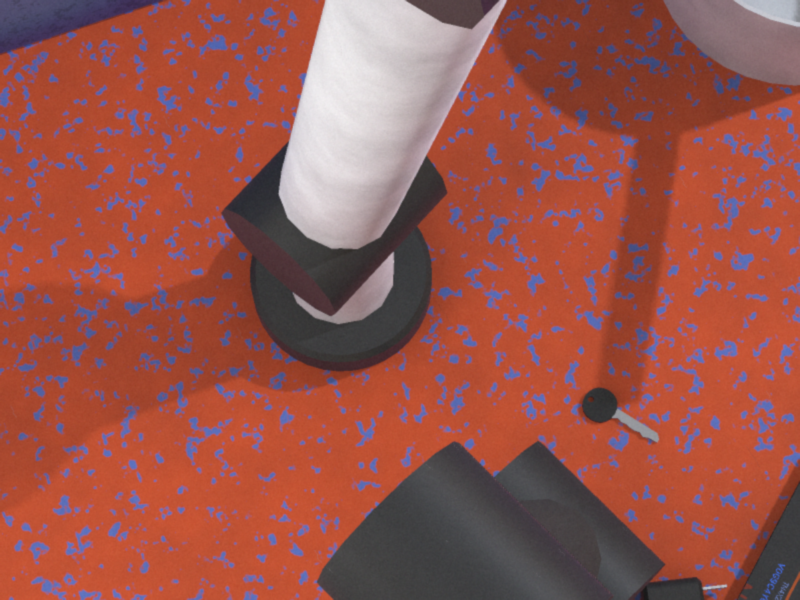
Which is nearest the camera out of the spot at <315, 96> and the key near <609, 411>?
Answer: The spot at <315, 96>
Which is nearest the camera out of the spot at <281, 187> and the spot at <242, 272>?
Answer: The spot at <281, 187>
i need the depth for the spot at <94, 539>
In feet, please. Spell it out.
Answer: Five feet
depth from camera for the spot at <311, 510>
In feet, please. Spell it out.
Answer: Five feet
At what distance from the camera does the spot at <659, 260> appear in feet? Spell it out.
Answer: Five feet
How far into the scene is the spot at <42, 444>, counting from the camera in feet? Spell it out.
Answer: Five feet
